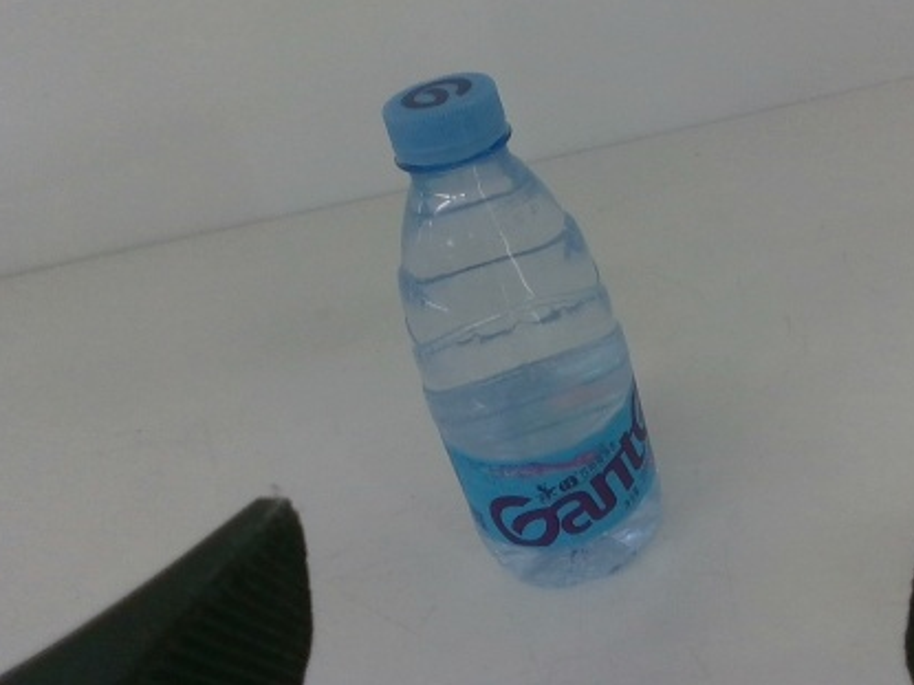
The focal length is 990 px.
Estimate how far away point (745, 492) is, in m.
0.34
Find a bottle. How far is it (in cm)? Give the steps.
Location: (523, 353)
Edges: (442, 78), (585, 577)
Span in the image = sqrt((585 - 442)^2 + (577 - 78)^2) = 519 px
Real span: about 16.2 cm
Depth = focal length * real span / span in the image = 990 * 16.2 / 519 = 30.9 cm
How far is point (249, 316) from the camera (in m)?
0.55
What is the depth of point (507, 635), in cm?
31.5
